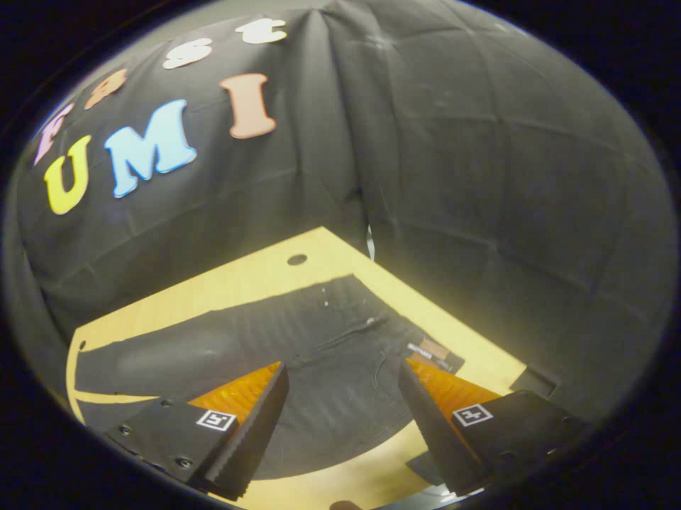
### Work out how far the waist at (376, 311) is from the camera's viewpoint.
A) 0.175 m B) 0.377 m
B

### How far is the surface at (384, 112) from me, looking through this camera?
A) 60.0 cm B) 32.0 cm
A

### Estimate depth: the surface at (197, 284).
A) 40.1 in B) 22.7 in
B

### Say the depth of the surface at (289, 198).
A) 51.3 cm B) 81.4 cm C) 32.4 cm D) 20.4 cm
B

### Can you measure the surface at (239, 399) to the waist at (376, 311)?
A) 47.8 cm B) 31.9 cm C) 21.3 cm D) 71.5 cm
B

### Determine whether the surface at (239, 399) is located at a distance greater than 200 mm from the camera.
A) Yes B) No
B

